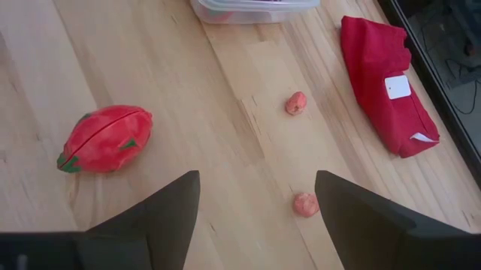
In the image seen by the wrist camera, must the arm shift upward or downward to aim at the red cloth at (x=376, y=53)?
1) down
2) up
2
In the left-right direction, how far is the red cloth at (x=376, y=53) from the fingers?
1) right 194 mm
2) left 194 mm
1
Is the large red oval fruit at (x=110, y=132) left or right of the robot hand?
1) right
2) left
2
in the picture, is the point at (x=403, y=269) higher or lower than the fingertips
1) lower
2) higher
1
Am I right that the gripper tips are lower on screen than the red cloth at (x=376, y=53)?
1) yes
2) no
1
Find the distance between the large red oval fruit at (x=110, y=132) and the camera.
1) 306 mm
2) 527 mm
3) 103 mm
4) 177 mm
4
